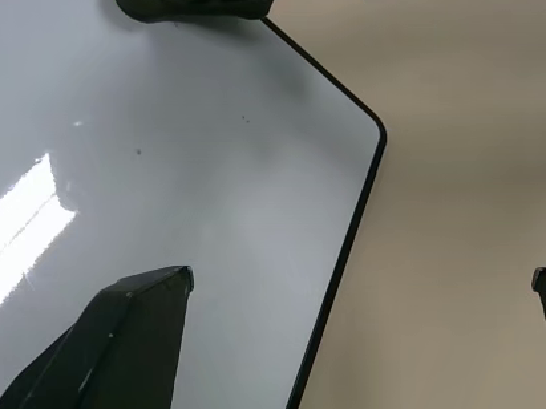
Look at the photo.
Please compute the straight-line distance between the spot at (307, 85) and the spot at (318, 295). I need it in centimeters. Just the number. 9.9
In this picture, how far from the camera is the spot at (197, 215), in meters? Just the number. 0.196
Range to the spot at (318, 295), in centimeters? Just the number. 21.1
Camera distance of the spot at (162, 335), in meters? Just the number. 0.087
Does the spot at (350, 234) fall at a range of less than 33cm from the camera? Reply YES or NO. YES.
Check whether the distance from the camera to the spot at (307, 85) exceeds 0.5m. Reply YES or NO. NO.
